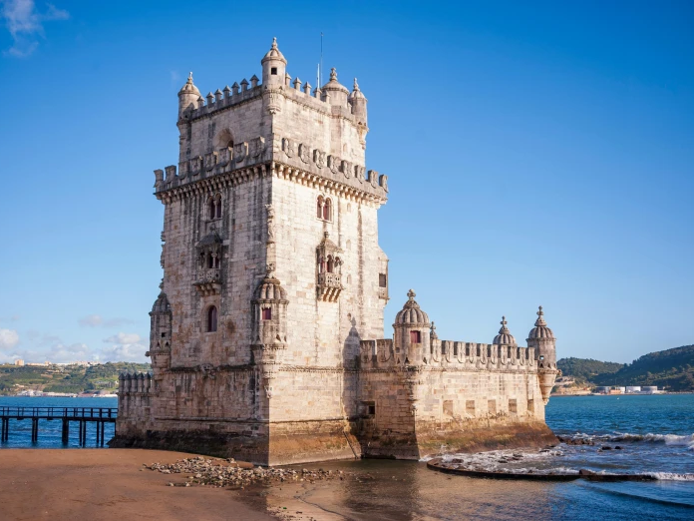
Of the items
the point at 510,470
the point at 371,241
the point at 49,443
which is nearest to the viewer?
the point at 510,470

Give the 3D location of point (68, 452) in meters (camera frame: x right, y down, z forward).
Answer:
(-13.79, 9.49, 38.81)

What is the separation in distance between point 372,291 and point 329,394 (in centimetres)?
663

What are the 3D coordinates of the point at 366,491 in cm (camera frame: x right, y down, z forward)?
(75, 894, 3054)

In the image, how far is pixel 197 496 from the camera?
92.3 ft

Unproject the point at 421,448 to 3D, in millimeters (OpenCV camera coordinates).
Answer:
(3669, 9289, 39024)

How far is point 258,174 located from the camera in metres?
38.3

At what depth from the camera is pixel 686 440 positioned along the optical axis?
57.7 meters

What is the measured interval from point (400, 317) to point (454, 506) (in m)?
13.2

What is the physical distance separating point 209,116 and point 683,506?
28.9 m

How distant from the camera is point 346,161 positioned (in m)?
42.2

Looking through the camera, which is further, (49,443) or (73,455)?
(49,443)

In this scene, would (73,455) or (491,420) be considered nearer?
(73,455)

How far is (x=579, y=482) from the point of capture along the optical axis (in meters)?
34.8

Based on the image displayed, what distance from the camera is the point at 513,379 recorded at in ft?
158

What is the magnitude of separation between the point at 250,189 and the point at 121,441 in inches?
620

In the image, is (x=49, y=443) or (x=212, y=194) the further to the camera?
(x=49, y=443)

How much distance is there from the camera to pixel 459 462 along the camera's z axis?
123 ft

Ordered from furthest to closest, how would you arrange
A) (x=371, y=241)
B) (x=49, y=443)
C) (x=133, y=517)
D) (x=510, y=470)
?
(x=49, y=443) → (x=371, y=241) → (x=510, y=470) → (x=133, y=517)

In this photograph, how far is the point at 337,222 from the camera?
41.5 meters

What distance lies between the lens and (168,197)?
1677 inches

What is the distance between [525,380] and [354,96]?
67.4ft

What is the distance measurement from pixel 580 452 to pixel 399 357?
48.0ft
